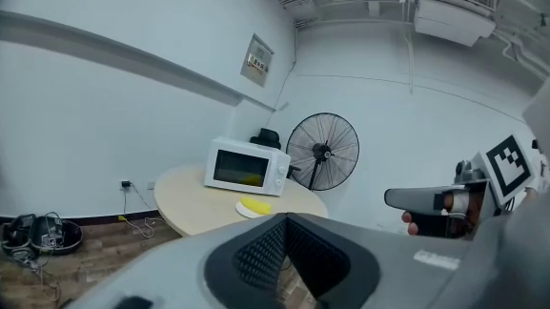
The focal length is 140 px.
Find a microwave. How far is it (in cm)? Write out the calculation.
Location: (236, 166)
Edge pixels: (208, 160), (286, 175)
Size in pixels = √((286 − 208)² + (175 − 160)²) = 79 px
Physical size ≈ 42.6 cm
Distance from the camera = focal length × physical size ÷ size in pixels = 140 × 42.6 ÷ 79 = 75.5 cm
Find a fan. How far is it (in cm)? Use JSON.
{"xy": [323, 144], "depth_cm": 140.9}
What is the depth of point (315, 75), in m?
2.01
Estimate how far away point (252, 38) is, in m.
1.50
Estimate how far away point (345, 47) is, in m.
1.78
